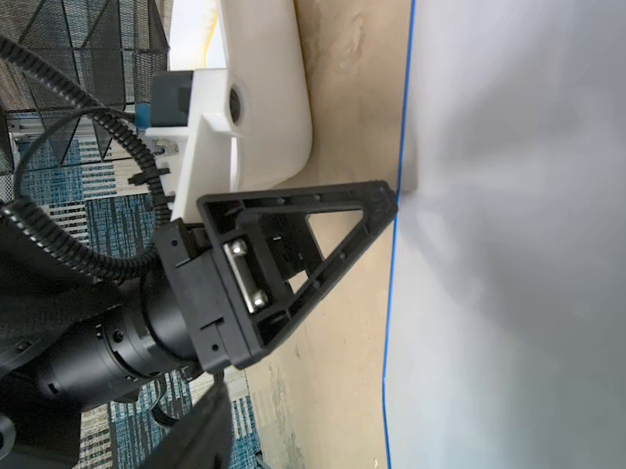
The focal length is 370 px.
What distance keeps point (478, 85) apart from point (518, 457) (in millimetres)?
138

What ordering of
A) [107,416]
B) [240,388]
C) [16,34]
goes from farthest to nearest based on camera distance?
1. [240,388]
2. [107,416]
3. [16,34]

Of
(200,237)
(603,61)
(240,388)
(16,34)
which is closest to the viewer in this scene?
(603,61)

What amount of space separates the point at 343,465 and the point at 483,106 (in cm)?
36.6

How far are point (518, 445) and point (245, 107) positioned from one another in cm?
20.6

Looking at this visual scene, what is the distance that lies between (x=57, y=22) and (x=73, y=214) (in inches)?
14.74

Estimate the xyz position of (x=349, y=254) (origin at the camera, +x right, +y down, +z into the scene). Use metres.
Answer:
(0.019, 0.008, 0.181)

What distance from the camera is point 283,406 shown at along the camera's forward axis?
572 mm

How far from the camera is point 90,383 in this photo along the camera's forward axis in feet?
0.751

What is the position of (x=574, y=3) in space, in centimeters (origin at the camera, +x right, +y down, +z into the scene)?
(9.2, -7.6, 11.4)

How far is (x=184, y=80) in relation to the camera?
8.42 inches

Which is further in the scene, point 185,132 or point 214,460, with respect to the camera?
point 185,132

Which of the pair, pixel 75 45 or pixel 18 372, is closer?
pixel 18 372

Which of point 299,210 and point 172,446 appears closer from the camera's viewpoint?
point 172,446

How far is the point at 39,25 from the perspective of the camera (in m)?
0.642

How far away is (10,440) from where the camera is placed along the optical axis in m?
0.213

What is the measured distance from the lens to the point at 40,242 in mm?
187

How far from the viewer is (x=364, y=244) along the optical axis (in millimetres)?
180

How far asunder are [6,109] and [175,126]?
2.682ft

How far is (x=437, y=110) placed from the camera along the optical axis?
0.184 metres

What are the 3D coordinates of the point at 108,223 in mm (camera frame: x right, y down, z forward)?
(-446, -28, 880)

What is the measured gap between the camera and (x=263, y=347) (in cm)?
17.6

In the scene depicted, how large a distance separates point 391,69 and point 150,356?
20.6 cm
